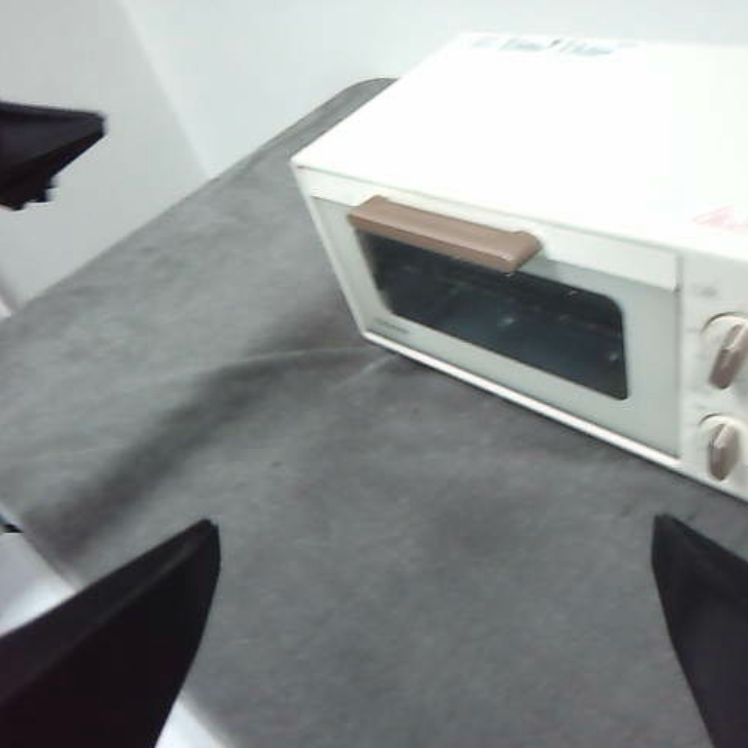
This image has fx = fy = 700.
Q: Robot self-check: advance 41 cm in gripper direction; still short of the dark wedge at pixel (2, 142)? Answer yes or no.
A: No.
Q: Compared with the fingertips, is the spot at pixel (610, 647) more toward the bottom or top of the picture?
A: The spot at pixel (610, 647) is nearer the bottom of the picture than the fingertips.
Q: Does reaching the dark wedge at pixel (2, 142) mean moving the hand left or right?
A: The dark wedge at pixel (2, 142)? left.
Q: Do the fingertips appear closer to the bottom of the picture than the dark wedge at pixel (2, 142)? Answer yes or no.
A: Yes.
